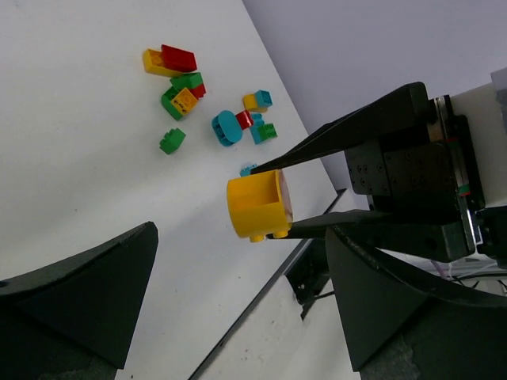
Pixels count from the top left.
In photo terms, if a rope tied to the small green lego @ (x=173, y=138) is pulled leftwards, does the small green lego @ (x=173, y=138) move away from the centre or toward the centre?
away from the centre

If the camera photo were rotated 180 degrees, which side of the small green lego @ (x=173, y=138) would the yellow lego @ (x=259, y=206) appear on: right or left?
left

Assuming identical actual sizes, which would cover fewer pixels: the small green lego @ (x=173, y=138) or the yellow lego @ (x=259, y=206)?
the small green lego

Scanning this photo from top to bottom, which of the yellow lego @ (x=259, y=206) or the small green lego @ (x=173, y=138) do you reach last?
the yellow lego

